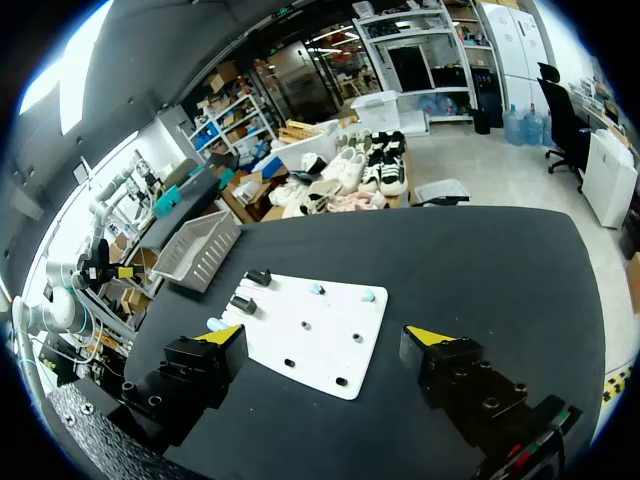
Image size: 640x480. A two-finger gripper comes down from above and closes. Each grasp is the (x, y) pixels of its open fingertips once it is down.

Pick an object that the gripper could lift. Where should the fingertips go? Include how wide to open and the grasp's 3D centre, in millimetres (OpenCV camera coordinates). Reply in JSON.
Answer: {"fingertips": [[241, 318], [252, 296]], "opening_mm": 48, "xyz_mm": [-141, 103, 357]}

